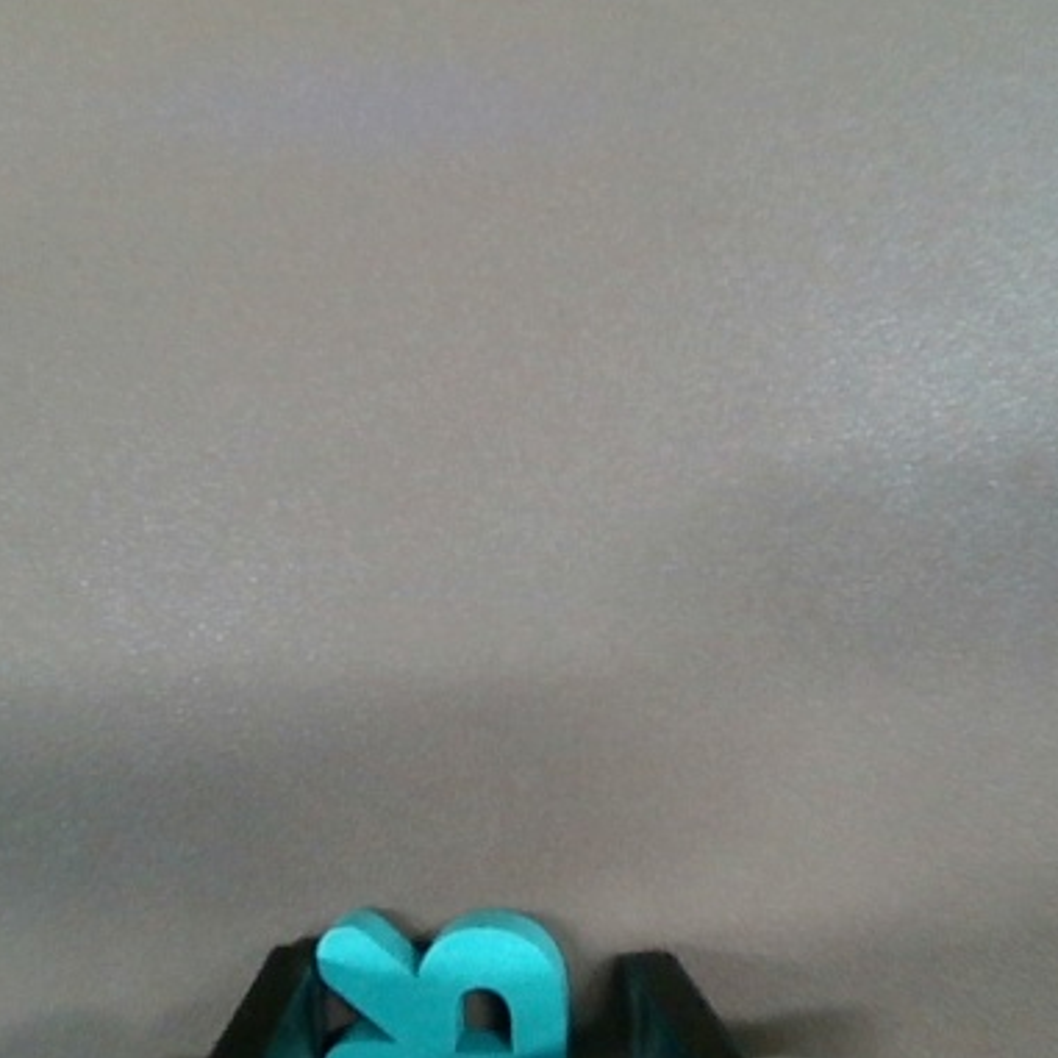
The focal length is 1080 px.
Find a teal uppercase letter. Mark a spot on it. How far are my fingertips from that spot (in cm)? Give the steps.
Where the fingertips would meet: pixel (479, 992), depth ≈ 16.4 cm
Teal uppercase letter: pixel (412, 1053), depth ≈ 14.8 cm
Forward = object depth − fingertip depth = 14.8 − 16.4 = -1.6 cm
Right of the fingertips ≈ -0.8 cm
Down from the fingertips ≈ 0.3 cm
Straight-line distance = √(forward² + right² + down²) = √((-1.6)² + (-0.8)² + 0.3²) = 1.8 cm
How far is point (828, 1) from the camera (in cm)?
14.8
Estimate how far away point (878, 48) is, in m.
0.15
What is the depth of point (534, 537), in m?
0.15
